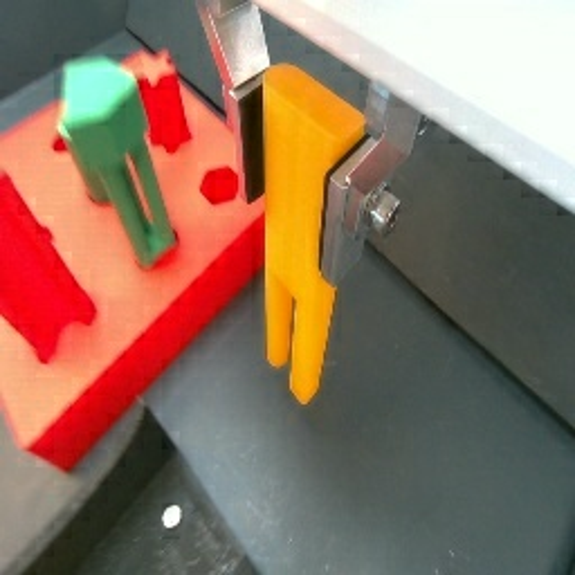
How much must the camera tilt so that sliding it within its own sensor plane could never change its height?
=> 33 deg.
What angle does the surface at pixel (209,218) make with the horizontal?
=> 1 deg.
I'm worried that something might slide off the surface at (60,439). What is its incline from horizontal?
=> 89 deg.
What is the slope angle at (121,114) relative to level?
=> 89 deg.
